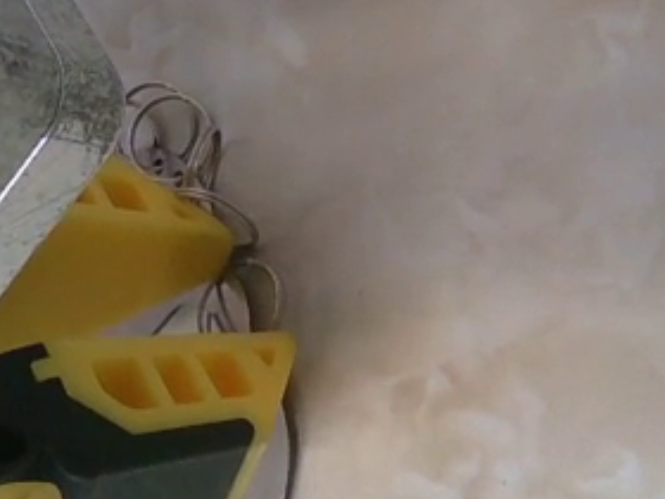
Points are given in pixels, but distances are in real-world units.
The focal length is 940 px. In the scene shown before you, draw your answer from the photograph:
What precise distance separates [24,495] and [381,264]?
11.2 cm

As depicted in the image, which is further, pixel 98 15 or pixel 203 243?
pixel 98 15

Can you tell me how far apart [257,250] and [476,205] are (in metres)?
0.062

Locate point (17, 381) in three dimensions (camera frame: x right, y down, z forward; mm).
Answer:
(-47, 20, 148)

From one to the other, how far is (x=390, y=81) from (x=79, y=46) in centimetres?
9.2

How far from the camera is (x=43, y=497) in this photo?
95 millimetres

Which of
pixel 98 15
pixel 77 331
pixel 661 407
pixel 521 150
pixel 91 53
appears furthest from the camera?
pixel 98 15

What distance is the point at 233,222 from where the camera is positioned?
0.745 ft

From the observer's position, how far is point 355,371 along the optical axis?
0.651 feet

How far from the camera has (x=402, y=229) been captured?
0.191 m

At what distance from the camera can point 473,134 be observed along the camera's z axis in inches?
7.06

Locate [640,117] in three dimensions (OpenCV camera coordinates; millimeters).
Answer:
(53, -23, 155)

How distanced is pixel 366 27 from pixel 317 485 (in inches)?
3.89

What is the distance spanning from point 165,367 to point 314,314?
0.148 ft

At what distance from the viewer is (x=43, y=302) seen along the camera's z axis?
0.194 m

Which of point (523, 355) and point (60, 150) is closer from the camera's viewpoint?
point (60, 150)

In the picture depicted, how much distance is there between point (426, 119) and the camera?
18.7 cm

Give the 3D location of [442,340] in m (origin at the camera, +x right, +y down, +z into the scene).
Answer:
(0.022, 0.018, 0.183)

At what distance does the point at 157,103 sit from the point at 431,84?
0.092 m

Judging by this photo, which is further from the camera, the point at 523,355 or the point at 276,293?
the point at 276,293

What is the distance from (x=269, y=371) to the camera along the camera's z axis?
0.187 m

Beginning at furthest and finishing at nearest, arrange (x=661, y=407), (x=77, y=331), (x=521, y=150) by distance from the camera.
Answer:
(x=77, y=331)
(x=521, y=150)
(x=661, y=407)

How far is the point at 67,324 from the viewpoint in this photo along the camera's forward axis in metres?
0.204
